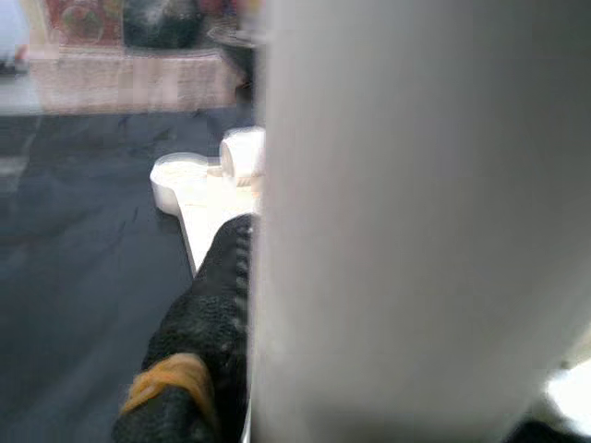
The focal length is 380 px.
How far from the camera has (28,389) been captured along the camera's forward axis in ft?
0.725

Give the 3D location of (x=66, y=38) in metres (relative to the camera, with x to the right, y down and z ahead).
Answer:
(-0.567, -0.441, 0.912)

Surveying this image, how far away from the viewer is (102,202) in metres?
0.386

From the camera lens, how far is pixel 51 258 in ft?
1.025

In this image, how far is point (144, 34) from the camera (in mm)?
922

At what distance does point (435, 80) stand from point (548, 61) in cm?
1.9

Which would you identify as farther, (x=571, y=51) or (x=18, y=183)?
(x=18, y=183)

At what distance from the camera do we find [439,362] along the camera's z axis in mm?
66

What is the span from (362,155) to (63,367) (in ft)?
0.826

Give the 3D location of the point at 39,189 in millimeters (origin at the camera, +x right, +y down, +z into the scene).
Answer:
(-276, -30, 396)

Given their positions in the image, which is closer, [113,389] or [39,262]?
[113,389]

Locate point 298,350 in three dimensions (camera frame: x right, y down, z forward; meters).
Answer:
(0.000, 0.025, 0.071)

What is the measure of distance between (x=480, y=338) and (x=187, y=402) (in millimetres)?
52

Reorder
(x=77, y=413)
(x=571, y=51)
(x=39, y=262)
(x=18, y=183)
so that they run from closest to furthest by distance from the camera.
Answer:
(x=571, y=51)
(x=77, y=413)
(x=39, y=262)
(x=18, y=183)

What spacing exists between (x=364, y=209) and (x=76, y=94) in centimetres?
105.9

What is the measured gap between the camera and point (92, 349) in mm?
246

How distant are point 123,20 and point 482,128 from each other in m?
1.071

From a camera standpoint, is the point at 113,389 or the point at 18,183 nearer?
the point at 113,389

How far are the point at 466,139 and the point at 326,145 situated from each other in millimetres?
28

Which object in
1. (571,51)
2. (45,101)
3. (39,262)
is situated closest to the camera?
(571,51)

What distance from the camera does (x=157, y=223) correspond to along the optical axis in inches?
14.32

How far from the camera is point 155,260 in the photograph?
1.053 ft

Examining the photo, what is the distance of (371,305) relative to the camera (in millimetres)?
68
